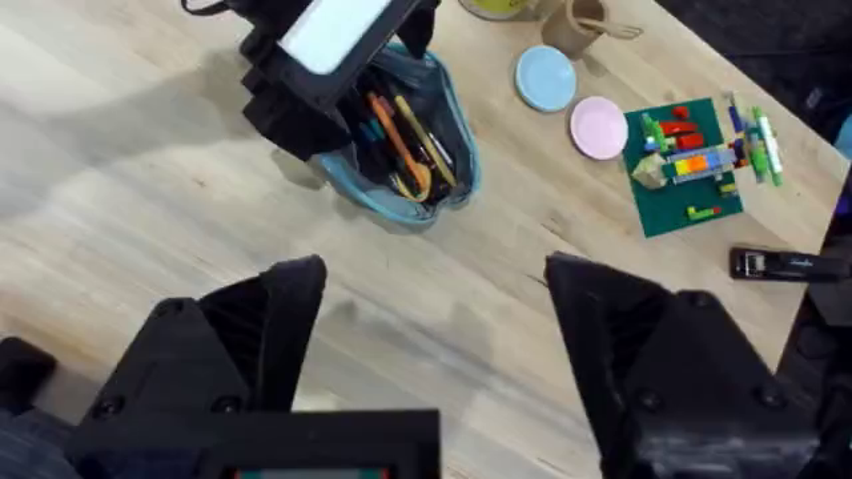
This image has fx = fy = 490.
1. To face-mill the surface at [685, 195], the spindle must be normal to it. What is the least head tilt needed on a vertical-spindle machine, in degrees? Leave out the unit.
1
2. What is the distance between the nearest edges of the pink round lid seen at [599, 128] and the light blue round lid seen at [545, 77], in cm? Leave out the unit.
1.4
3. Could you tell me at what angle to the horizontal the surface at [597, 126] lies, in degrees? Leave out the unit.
3
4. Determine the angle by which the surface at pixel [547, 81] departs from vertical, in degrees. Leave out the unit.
86
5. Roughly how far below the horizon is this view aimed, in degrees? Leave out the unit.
74
